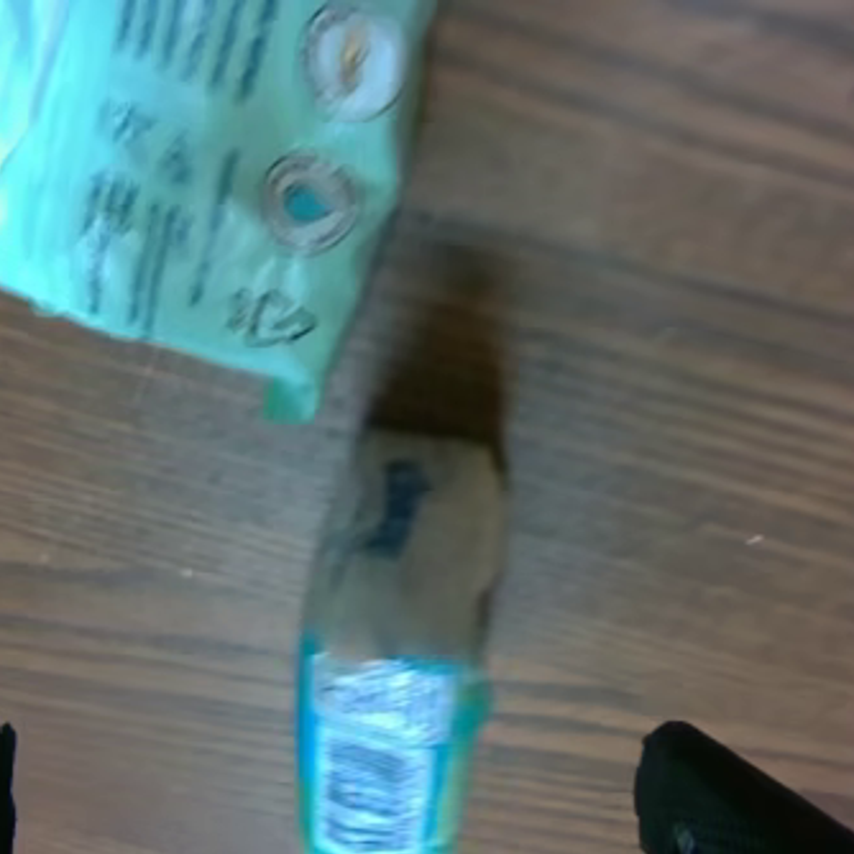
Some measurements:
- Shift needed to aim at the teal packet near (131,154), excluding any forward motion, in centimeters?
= left by 2.6, up by 6.3
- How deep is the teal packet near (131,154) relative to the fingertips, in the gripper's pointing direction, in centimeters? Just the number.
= 3.5
